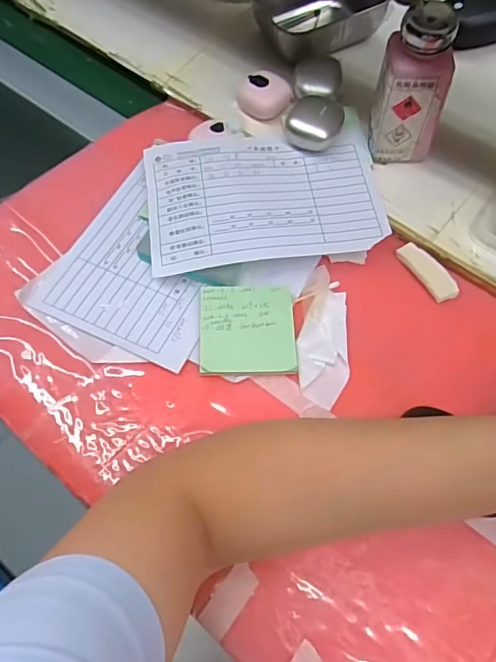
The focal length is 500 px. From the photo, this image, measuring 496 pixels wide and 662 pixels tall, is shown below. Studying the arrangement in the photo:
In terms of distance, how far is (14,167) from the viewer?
617mm

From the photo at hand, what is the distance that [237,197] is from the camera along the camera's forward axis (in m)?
0.445

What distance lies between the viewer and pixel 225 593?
32.1cm

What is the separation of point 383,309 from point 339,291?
41 mm

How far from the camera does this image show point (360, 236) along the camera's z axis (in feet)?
1.424

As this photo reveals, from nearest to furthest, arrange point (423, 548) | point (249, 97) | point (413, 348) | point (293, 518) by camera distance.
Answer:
point (293, 518), point (423, 548), point (413, 348), point (249, 97)

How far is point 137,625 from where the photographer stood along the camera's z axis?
0.208 m

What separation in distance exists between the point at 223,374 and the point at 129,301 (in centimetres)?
10.5

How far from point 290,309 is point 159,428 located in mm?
141

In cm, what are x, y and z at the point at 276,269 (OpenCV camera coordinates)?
(2.5, -5.5, 43.9)

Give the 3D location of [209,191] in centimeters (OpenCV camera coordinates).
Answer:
(-3.5, -12.6, 44.7)

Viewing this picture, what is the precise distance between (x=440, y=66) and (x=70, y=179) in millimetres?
343

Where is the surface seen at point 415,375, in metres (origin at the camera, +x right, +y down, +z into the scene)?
(0.134, 0.036, 0.398)

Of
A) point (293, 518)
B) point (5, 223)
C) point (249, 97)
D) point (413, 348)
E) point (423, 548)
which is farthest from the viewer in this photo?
point (249, 97)

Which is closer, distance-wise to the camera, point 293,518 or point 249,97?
point 293,518

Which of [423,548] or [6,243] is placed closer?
[423,548]

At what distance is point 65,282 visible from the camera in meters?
0.430

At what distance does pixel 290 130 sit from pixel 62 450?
344 millimetres

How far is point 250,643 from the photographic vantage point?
0.309 m

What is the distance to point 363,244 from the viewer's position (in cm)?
43.2

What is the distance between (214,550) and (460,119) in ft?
1.582

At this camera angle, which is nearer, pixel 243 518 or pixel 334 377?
pixel 243 518

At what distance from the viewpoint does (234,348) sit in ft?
1.304
